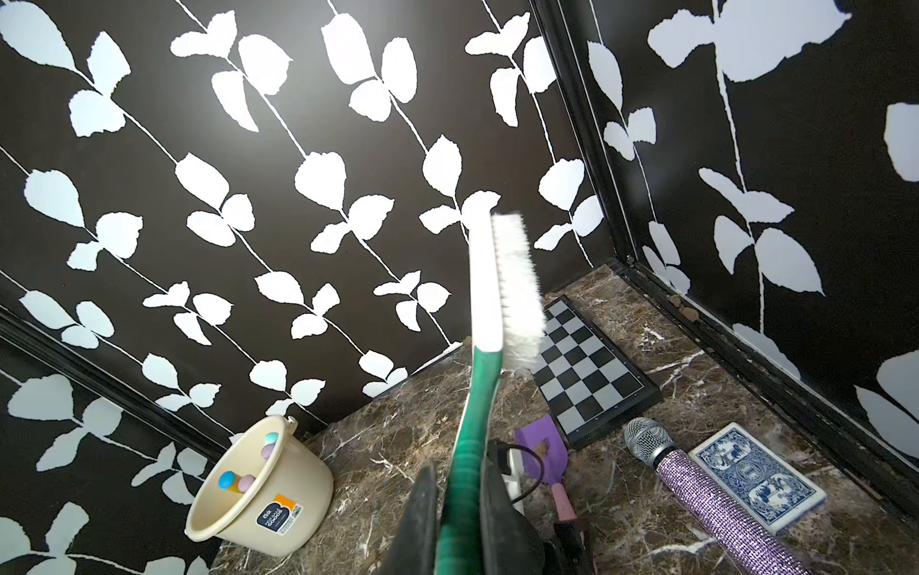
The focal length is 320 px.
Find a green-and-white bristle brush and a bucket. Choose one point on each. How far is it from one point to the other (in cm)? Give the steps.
Green-and-white bristle brush: at (509, 320), depth ~ 12.3 cm
Bucket: at (269, 520), depth ~ 57.0 cm
Gap across the image ~ 50.3 cm
Depth gap = 57.0 - 12.3 = 44.7 cm
Straight-line distance = sqrt(gap across the image**2 + depth gap**2) = sqrt(50.3**2 + 44.7**2) = 67.3 cm
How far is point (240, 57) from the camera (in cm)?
52.8
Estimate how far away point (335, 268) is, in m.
0.718
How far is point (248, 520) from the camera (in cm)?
54.8
